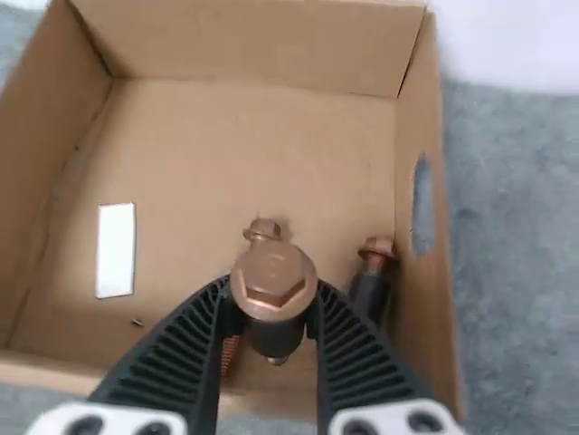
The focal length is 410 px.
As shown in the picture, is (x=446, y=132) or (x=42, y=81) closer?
(x=42, y=81)

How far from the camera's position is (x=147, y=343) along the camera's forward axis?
9.3 cm

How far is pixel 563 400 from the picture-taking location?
0.630ft

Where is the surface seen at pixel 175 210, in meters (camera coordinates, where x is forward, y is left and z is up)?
(0.229, 0.061, 0.001)

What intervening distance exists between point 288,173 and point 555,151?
0.163 metres

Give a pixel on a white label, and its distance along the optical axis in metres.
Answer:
(114, 249), 0.221 metres

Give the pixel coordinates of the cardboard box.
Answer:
(227, 54)

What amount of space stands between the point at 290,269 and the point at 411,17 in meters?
0.176

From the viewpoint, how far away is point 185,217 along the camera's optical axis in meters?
0.228

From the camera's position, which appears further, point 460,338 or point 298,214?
point 298,214

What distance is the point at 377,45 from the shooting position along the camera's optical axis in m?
0.237

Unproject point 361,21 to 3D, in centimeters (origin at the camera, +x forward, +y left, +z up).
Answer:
(22.5, -4.1, 10.4)

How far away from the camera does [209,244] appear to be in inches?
8.73

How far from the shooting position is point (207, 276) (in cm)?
21.5

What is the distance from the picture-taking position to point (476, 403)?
192 millimetres

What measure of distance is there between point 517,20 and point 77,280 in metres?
0.279

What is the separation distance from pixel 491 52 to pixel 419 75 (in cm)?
6.4

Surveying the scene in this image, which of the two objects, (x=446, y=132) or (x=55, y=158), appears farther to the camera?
(x=446, y=132)

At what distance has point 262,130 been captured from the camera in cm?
25.6
